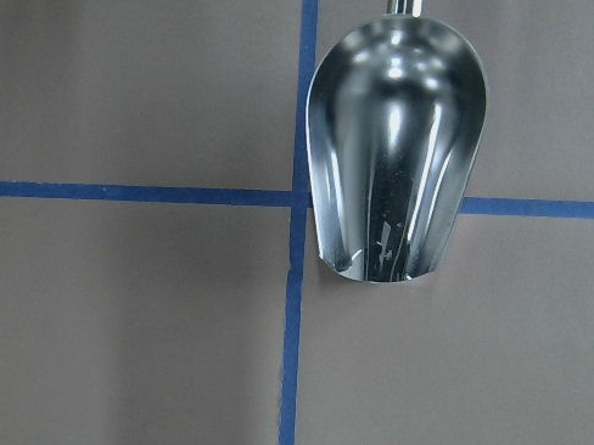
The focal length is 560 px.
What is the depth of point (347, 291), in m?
0.35
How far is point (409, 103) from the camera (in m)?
0.30
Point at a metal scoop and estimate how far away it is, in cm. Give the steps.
Location: (394, 144)
Edges: (306, 134), (481, 134)
Size in the image = 481 - 306 = 175 px
Actual size: about 9.5 cm
Depth = focal length * actual size / size in the image = 560 * 9.5 / 175 = 30.4 cm
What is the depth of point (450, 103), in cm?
30.2
